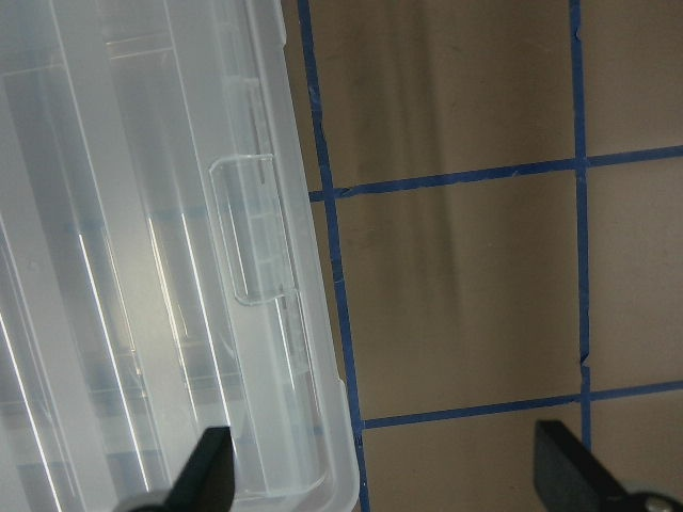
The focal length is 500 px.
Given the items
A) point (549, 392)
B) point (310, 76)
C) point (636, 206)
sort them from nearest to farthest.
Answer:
point (310, 76)
point (636, 206)
point (549, 392)

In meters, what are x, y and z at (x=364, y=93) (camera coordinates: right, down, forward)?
(0.019, -0.146, 0.446)

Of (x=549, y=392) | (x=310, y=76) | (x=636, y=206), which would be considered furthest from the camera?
(x=549, y=392)

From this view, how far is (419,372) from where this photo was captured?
503 millimetres

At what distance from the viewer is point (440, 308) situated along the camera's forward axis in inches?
19.26

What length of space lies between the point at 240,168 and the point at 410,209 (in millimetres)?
188

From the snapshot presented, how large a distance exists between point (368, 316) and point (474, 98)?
0.742 ft

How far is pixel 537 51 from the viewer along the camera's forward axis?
0.442 meters

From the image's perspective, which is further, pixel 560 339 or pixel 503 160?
pixel 560 339

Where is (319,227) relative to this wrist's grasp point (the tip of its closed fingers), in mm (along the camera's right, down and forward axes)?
(-35, -85, 310)

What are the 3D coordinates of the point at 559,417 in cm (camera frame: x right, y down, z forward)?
(22.5, 16.9, 51.7)

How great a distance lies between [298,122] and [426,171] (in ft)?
0.413

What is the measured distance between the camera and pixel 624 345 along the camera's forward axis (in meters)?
0.501

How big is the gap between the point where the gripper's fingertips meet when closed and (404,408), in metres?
0.368

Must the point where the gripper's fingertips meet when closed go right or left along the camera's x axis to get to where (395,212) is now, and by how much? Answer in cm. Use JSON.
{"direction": "right", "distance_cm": 3.7}

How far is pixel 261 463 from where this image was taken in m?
0.354

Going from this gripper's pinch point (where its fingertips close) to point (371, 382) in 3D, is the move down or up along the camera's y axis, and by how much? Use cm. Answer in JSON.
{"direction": "down", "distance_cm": 7.1}

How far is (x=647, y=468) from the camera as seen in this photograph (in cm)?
53.1

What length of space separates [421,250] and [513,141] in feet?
0.431

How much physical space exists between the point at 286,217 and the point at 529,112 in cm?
28.6

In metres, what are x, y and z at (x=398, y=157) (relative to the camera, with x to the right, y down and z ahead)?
(0.051, -0.091, 0.458)

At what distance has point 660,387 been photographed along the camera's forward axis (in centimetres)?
51.2

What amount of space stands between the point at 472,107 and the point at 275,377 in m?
0.294

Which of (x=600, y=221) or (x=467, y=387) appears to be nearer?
(x=600, y=221)

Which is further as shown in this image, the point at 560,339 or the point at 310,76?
the point at 560,339

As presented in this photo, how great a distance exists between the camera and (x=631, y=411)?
1.695 ft

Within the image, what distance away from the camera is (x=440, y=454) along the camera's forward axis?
52.3 cm
